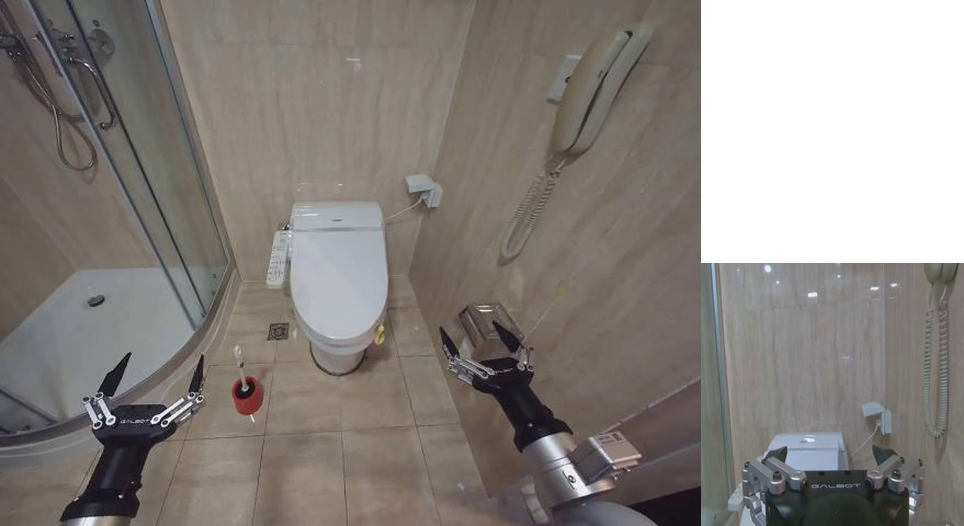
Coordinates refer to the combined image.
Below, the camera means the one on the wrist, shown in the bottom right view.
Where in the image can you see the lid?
[806, 452]

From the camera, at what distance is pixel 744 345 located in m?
1.147

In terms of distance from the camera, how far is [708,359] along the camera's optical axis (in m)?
1.049

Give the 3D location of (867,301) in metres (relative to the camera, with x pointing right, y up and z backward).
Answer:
(0.208, 0.422, -1.089)

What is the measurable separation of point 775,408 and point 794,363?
0.856ft

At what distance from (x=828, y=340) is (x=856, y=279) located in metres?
0.316

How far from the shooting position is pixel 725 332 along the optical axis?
1145mm

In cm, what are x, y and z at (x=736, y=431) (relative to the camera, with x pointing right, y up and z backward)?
(-67.4, -19.5, -121.6)

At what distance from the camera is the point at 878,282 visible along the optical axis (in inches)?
42.32

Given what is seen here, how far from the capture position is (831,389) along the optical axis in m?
1.147

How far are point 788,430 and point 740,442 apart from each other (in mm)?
358

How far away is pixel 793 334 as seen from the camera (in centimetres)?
112.6

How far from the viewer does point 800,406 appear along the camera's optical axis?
1.166 m

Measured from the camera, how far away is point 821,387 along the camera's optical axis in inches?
45.21

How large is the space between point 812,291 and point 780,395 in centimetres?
53.3
